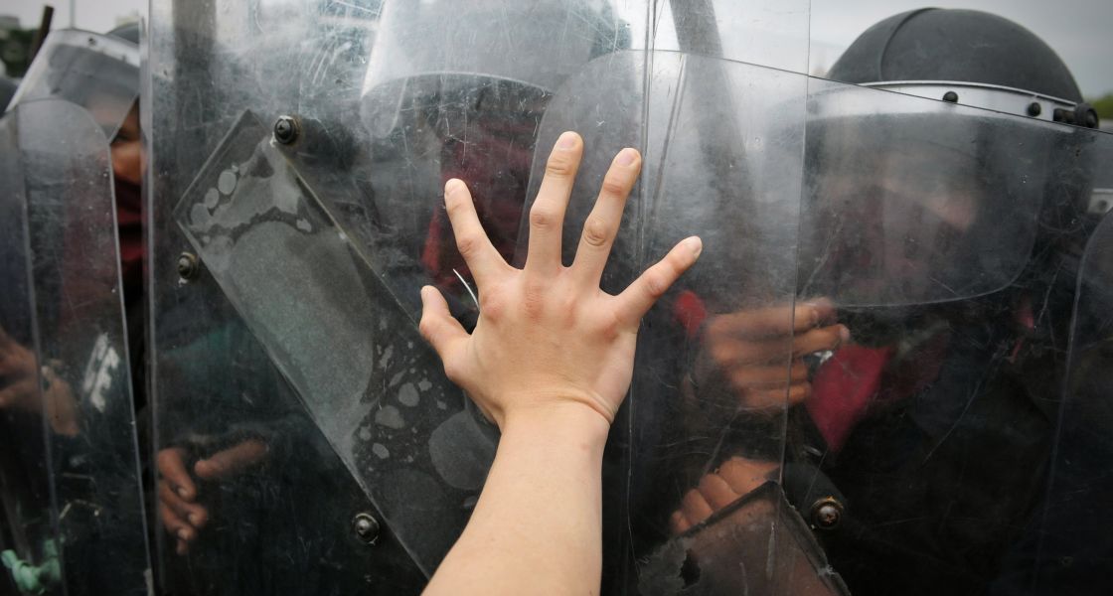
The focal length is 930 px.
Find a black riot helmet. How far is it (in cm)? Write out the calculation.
Pixel: (939, 160)
Opposite edges: (831, 296), (1037, 38)
Size in pixels = √((1037 − 831)² + (296 − 38)²) = 330 px
Real size ≈ 31.0 cm
Depth = focal length × real size ÷ size in pixels = 930 × 31.0 ÷ 330 = 87.4 cm
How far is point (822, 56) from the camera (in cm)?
89.3
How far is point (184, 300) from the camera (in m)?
0.991
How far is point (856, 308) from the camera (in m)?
0.863
